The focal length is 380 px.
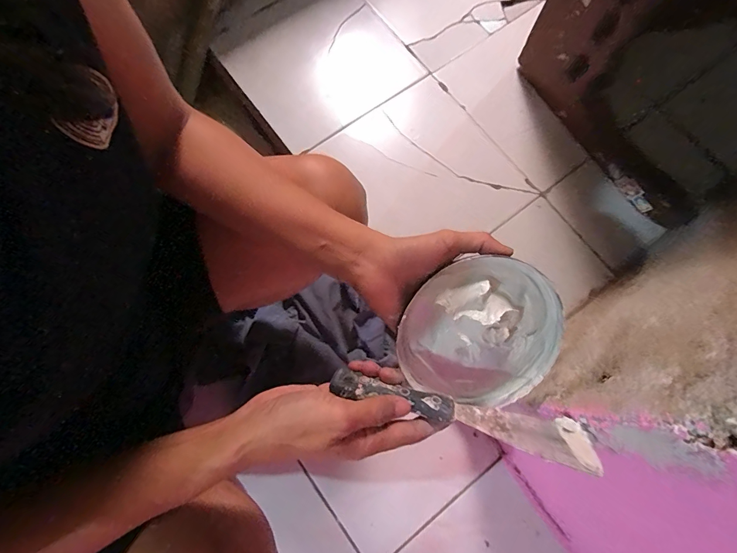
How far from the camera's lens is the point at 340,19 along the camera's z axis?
0.74 metres

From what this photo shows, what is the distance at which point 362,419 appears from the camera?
0.26 m

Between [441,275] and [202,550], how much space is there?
0.933 ft

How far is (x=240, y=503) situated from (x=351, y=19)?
32.09 inches

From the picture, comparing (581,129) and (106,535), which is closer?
(106,535)

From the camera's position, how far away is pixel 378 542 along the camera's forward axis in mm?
582

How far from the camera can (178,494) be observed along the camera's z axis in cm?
24.2

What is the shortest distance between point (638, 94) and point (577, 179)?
0.14 metres

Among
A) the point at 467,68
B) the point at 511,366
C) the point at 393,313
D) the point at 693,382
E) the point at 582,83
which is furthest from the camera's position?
the point at 467,68

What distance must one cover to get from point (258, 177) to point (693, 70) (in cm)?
60.0

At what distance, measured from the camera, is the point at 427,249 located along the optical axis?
0.31 meters

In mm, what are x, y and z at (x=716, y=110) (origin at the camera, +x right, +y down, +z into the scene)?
(474, -227, 513)

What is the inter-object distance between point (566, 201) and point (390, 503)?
577mm

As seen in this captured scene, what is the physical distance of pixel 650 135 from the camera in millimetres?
585

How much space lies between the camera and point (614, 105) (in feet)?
1.98

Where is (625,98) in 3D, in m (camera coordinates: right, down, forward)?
(0.405, -0.280, 0.591)

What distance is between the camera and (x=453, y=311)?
1.038 ft

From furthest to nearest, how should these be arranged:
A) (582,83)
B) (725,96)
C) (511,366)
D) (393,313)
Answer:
(582,83) > (725,96) > (511,366) > (393,313)

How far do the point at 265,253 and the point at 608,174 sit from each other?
1.999 feet

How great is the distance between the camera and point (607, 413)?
0.27 meters

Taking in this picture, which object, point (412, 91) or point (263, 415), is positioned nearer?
point (263, 415)

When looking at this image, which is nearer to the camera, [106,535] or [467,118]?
[106,535]

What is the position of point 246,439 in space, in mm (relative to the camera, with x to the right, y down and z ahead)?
(-79, 105, 243)
